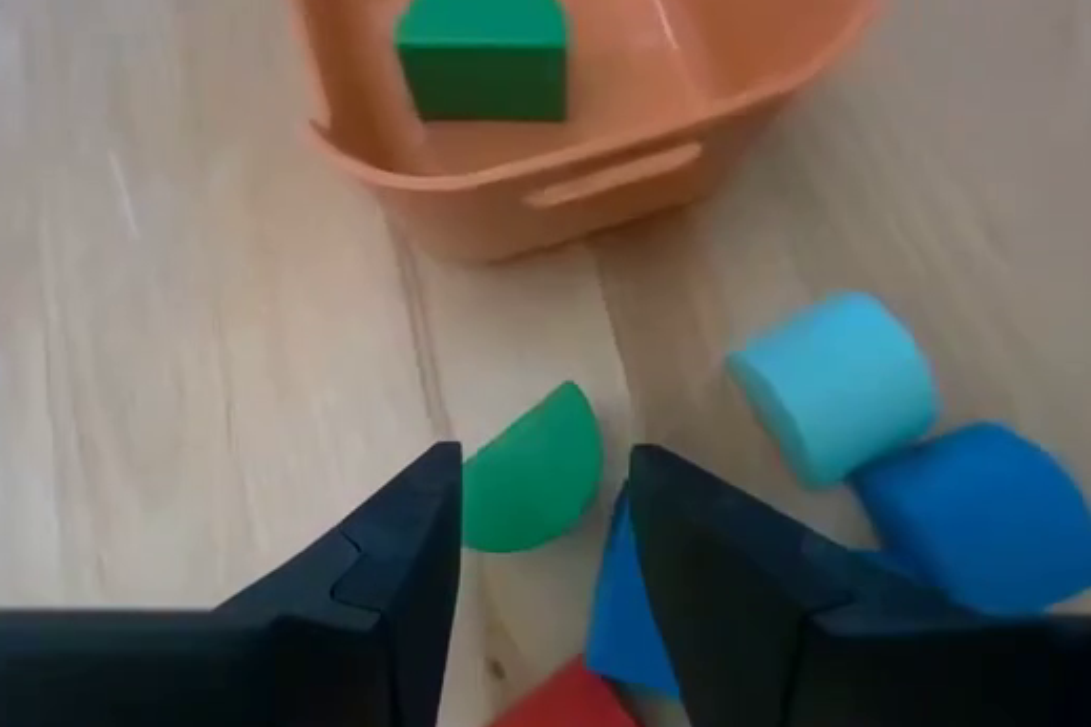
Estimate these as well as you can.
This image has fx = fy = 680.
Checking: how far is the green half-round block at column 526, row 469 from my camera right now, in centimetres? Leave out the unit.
12.8
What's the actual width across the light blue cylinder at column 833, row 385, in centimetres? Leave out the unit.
3.4
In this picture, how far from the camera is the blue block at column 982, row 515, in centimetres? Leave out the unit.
12.9
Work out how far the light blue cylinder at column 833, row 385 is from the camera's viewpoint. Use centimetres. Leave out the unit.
13.9
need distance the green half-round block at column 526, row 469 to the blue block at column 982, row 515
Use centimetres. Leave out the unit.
8.8
